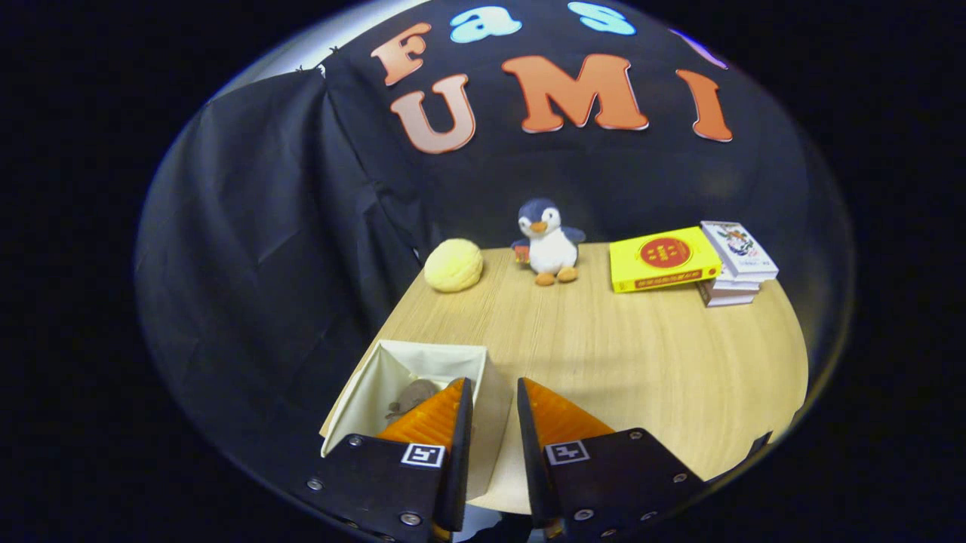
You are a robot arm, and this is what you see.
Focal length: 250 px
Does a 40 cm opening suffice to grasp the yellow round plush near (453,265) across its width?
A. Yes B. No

A

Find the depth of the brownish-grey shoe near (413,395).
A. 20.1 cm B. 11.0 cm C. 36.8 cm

C

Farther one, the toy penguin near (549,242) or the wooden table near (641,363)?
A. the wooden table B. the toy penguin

B

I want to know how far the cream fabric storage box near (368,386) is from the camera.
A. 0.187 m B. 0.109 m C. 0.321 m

C

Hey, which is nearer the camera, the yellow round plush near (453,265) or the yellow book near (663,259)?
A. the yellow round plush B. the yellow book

B

